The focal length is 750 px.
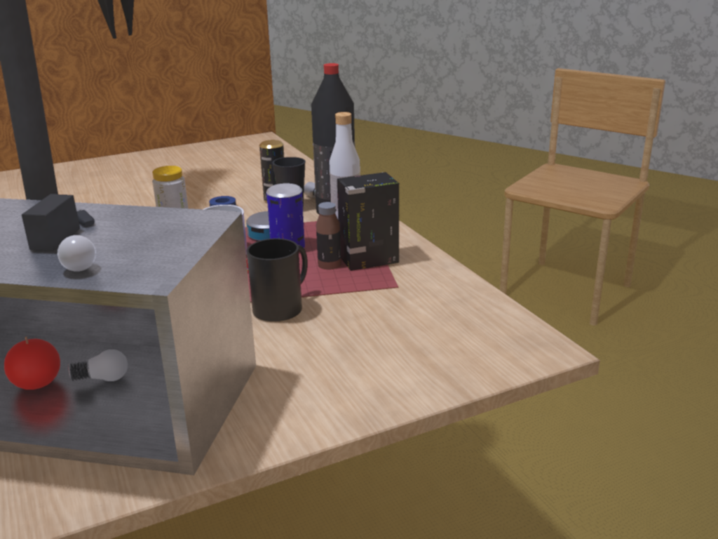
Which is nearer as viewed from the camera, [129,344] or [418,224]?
[129,344]

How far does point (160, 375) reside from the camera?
1.047 meters

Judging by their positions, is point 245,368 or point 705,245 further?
point 705,245

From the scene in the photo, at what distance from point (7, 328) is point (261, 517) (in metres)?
1.055

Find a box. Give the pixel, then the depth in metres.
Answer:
[50,222], 0.882 metres

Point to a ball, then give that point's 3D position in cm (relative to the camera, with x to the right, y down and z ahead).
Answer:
[76,253], at (-30.6, -1.7, 81.8)

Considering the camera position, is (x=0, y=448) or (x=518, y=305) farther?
(x=518, y=305)

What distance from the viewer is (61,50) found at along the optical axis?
1.879 meters

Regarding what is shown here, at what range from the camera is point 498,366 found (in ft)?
3.554

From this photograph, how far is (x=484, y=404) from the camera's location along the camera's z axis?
1022 millimetres

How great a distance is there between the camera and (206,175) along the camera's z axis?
6.136ft

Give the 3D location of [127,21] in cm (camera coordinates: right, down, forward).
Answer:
(-45.5, -48.8, 148.5)

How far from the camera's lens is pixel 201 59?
2.039 metres

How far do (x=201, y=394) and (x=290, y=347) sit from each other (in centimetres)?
26.0

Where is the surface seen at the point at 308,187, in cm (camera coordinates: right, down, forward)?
(-11.4, -18.5, 169.8)

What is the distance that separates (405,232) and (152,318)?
60.0cm

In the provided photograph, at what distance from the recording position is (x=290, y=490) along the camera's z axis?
2.088 m

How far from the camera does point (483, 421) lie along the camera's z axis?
2348mm

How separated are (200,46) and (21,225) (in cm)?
119.0
